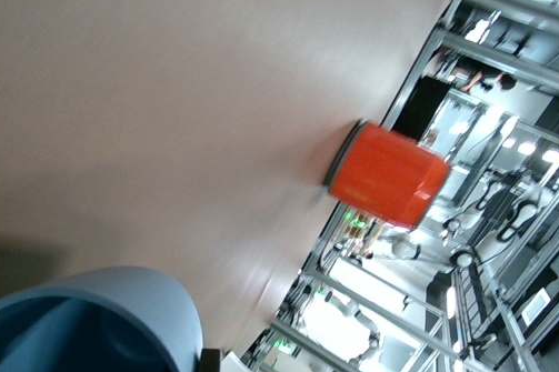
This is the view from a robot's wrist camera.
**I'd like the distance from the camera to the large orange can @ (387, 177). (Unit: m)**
approximately 0.847 m

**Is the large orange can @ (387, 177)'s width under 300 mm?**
yep

